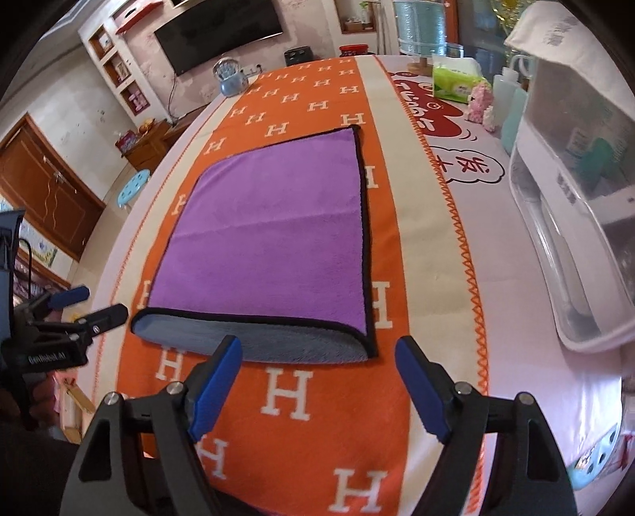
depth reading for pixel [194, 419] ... 62 mm.
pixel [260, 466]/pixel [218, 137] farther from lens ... Pixel [218, 137].
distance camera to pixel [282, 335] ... 206 mm.
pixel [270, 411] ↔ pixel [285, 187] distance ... 271 mm.
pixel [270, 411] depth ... 191 mm.
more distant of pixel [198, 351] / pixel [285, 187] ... Pixel [285, 187].
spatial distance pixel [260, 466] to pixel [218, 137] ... 606 mm.
